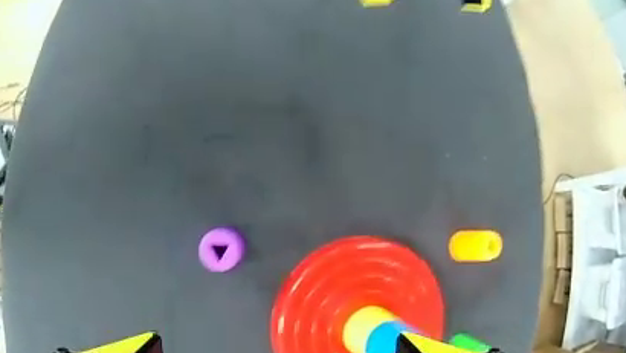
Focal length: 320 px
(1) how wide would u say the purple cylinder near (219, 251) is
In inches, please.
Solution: ~1.3 inches
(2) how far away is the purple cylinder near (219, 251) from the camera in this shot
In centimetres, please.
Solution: ~23.9 centimetres
